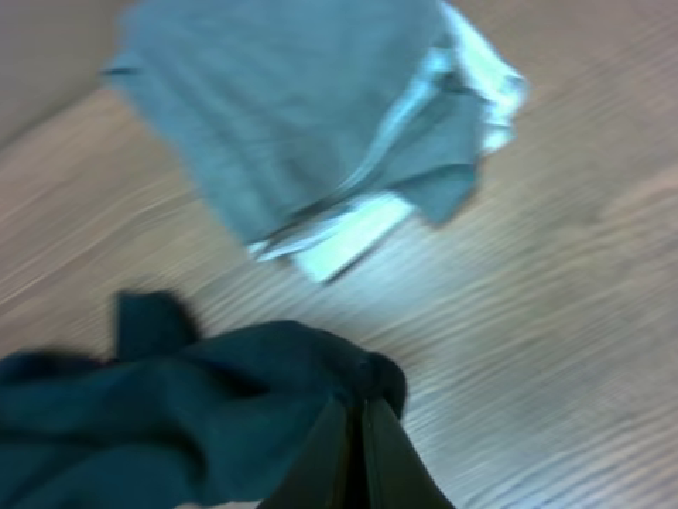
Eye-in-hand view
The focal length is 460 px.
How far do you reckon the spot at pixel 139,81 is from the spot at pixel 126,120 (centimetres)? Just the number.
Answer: 11.6
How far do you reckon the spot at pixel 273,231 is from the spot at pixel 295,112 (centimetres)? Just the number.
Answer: 10.0
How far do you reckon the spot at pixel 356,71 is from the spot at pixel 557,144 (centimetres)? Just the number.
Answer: 19.9
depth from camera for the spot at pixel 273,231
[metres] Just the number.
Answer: 0.358
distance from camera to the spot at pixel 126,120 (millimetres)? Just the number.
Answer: 499
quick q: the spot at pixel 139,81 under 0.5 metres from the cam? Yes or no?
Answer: yes
